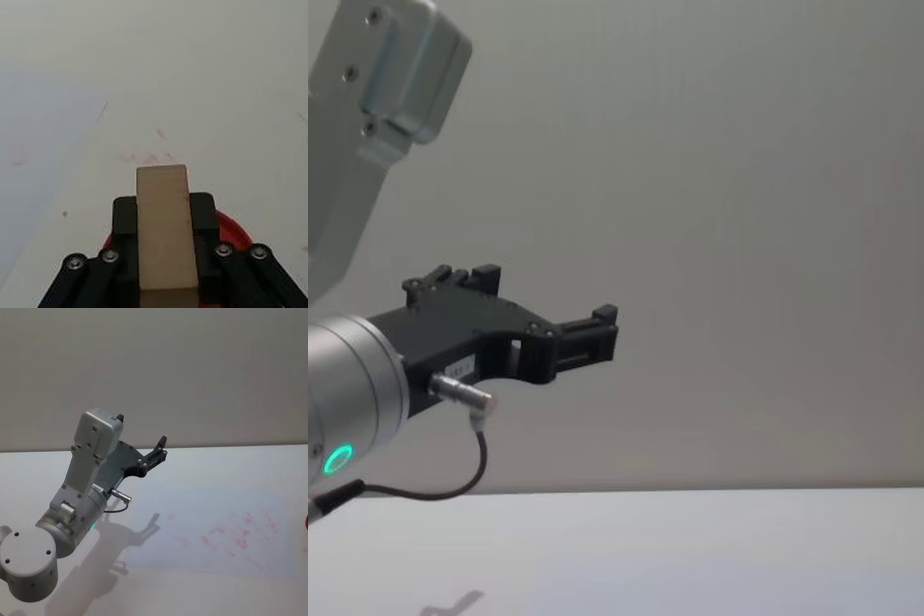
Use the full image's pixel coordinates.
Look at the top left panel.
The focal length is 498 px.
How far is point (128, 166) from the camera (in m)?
0.26
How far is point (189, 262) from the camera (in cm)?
14.2
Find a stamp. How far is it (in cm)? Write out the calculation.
Pixel: (163, 237)
Edge pixels: (138, 240), (192, 237)
Apparent size = √((192 - 138)² + (240 - 237)²) = 54 px
Actual size ≈ 1.6 cm
Distance = focal length × actual size / apparent size = 498 × 1.6 / 54 = 14.8 cm
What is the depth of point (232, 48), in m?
0.33
